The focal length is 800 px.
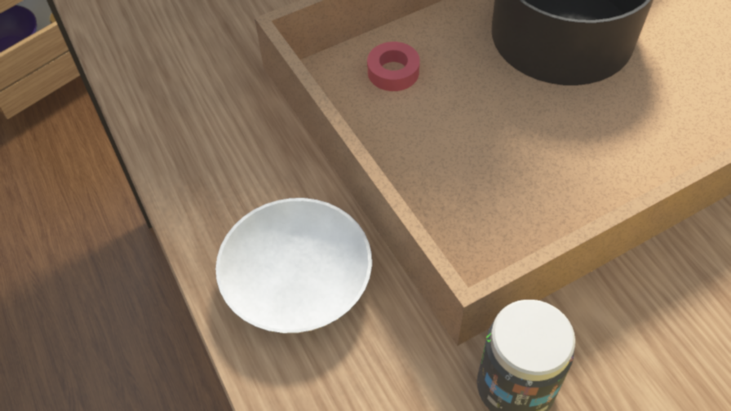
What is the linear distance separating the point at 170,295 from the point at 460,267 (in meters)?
1.188

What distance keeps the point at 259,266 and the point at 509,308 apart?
0.256 meters

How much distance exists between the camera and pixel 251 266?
2.487 ft

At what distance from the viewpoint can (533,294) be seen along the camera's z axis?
71.8cm

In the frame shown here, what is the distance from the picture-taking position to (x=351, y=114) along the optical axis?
86.8 cm

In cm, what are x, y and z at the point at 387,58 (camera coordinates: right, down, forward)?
(2.4, -16.7, 90.5)

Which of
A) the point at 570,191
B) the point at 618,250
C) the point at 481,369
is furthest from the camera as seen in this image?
the point at 570,191

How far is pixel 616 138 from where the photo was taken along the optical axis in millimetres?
842

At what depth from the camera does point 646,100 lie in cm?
87.1

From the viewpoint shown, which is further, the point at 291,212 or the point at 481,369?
the point at 291,212

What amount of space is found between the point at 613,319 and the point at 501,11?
0.357m

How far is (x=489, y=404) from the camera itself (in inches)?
26.24

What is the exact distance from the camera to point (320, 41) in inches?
35.91

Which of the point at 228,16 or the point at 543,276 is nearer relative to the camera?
the point at 543,276

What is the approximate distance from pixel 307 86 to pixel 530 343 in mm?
346

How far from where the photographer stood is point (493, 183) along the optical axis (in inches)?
31.95

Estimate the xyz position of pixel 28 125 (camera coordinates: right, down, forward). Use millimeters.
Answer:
(-887, -212, 2108)
